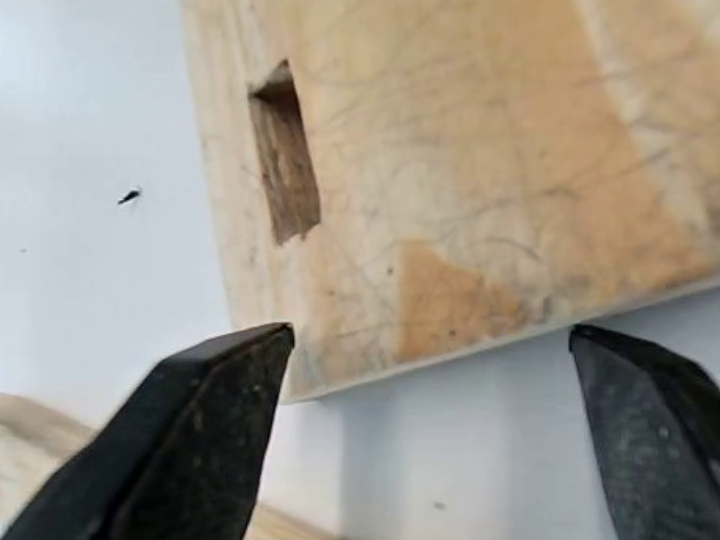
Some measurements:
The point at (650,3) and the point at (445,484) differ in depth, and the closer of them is the point at (650,3).
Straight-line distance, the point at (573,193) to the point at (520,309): 2.1 cm.
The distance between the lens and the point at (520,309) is 7.7 cm.
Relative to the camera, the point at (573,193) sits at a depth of 7.2 cm.
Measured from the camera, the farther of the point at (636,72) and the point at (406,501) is the point at (406,501).
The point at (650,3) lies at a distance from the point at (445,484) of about 9.8 cm.
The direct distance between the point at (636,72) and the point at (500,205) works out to 2.9 cm.
